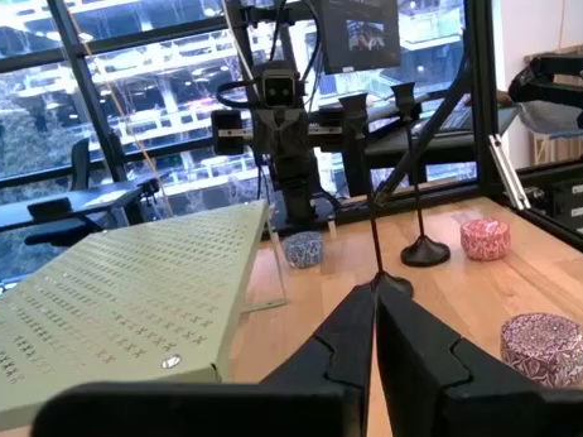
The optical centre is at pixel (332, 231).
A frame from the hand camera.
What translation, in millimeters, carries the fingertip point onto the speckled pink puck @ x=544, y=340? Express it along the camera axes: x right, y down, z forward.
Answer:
(154, 65, 205)
